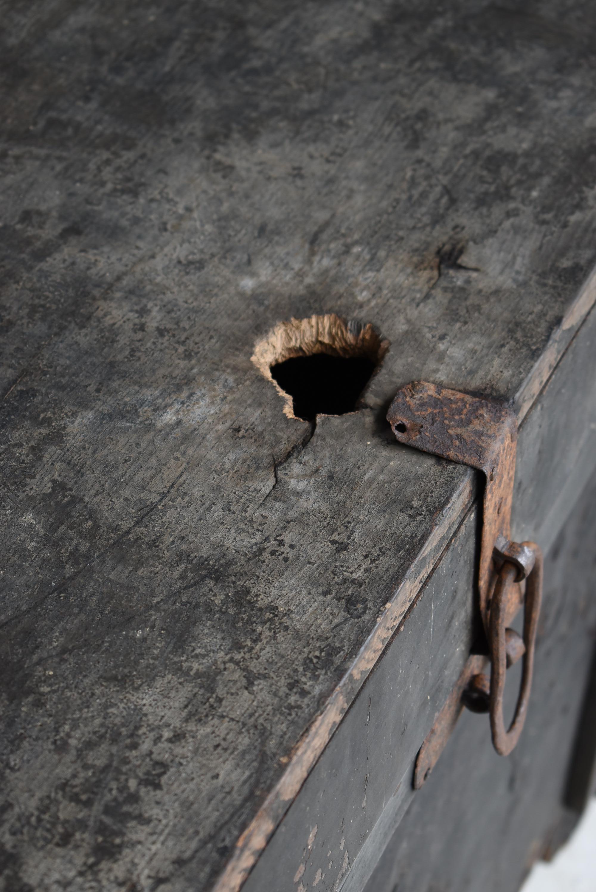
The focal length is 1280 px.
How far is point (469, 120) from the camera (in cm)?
39.3
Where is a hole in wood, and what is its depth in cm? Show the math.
Pixel: (320, 363)
Edge pixels: (261, 370), (386, 351)
Apparent span = √((386 - 261)² + (370 - 351)²) = 126 px
True span ≈ 3.5 cm
Distance from the camera = focal length · true span / apparent span = 1280 · 3.5 / 126 = 35.6 cm
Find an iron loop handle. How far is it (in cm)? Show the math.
Pixel: (500, 647)
Edge pixels: (501, 755), (524, 542)
Apparent span = √((524 - 501)² + (755 - 542)²) = 214 px
True span ≈ 5.6 cm
Distance from the camera = focal length · true span / apparent span = 1280 · 5.6 / 214 = 33.5 cm
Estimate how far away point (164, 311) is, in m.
0.340
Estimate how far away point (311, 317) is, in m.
0.338
